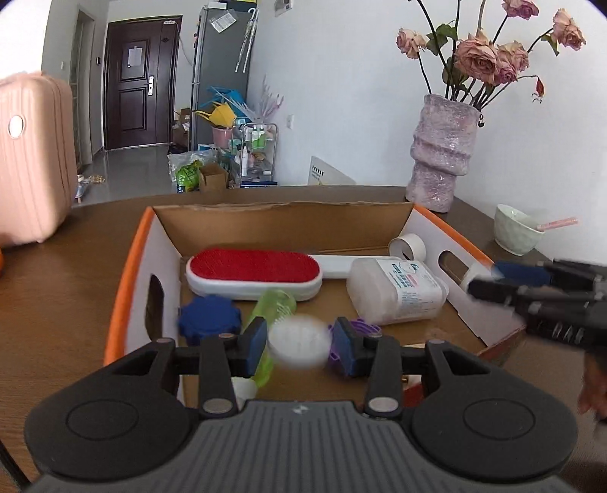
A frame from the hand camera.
[request] In terms of depth, which comes first from the camera: the surface at (375, 288) or the surface at (173, 116)?
[reply] The surface at (375, 288)
[request] Out of the surface at (197, 44) and the surface at (308, 325), which one is the farther away?
[reply] The surface at (197, 44)
[request] Please report the distance between the lens and the surface at (345, 109). Use metres.
[reply] 1.162 metres
[request] How far are the surface at (375, 288) and the surface at (197, 44) from each other? Use metres.
[reply] 2.882 metres
